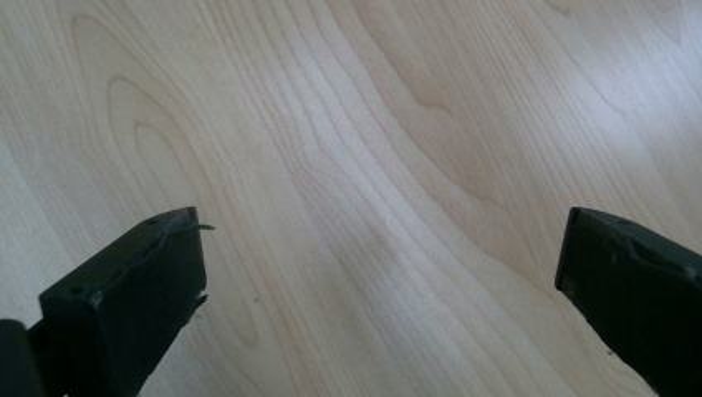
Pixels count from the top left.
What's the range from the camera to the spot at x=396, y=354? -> 16.0 cm.
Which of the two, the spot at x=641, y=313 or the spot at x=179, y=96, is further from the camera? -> The spot at x=179, y=96.
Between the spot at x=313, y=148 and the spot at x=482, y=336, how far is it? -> 11.9 cm.
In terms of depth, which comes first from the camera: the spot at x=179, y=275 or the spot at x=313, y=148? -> The spot at x=179, y=275.
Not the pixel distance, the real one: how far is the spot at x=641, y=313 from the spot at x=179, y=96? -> 16.6 cm.
